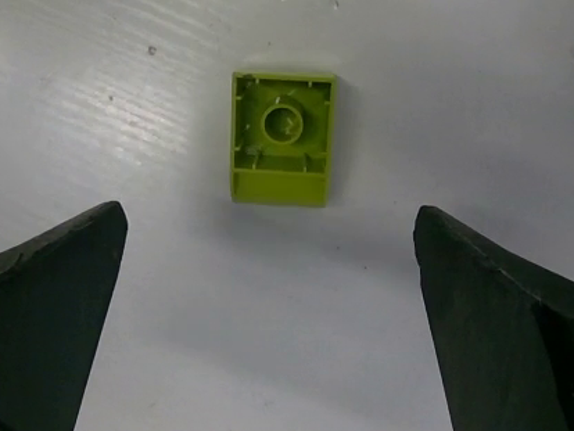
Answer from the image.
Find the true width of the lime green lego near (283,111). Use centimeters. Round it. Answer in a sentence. The lime green lego near (283,111) measures 3 cm across.
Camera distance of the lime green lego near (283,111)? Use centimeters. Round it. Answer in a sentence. In this image, the depth of the lime green lego near (283,111) is roughly 17 cm.
